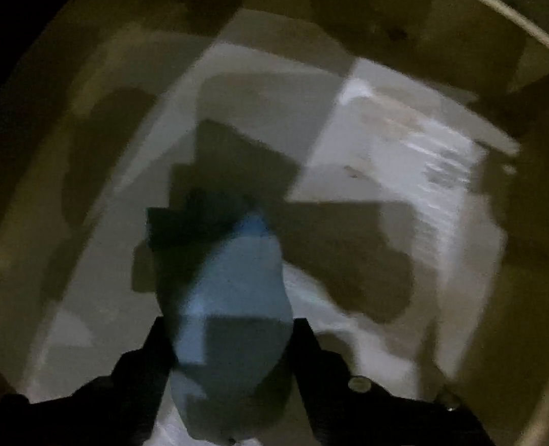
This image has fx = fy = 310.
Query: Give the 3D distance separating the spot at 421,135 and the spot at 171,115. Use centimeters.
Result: Approximately 12.7 centimeters.
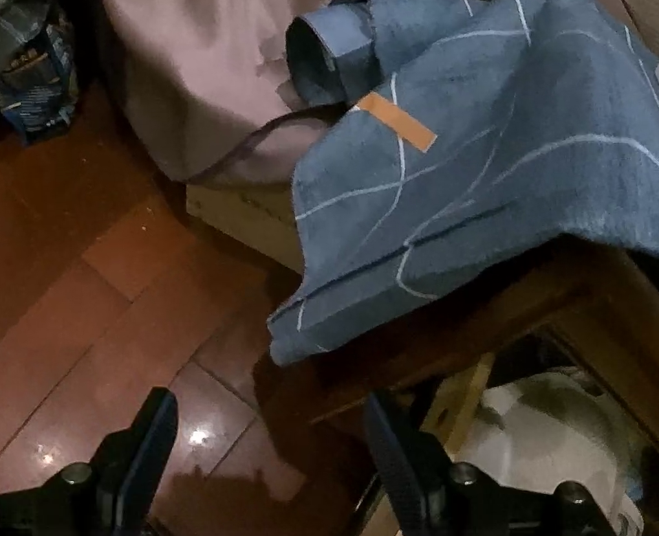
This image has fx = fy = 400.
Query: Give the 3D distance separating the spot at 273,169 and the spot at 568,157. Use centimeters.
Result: Approximately 34.9 centimeters.
